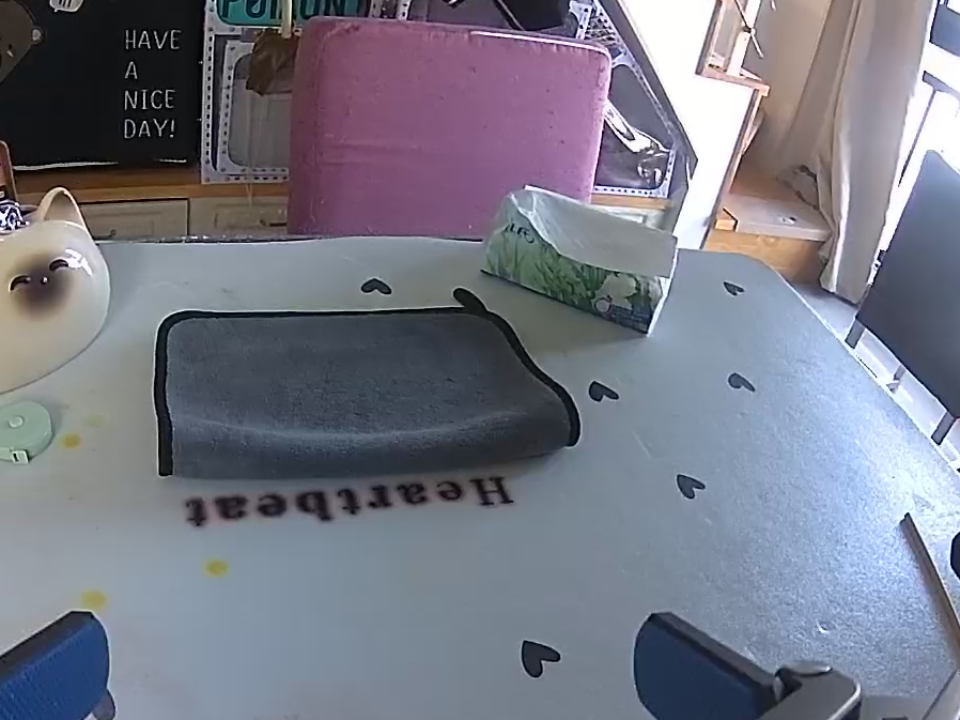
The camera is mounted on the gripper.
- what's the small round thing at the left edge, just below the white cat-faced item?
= a pale green tape measure
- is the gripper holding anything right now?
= no, its jaws are open and there's nothing between them.
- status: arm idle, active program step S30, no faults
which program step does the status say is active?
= the active program step is S30.
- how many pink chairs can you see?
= just one
- the depth at the thing at (940, 586), in m? Number only.
= 0.519
- How far away does the tissue pack at (583, 259) sit from the point where this was shot, in m? Number only.
= 0.689
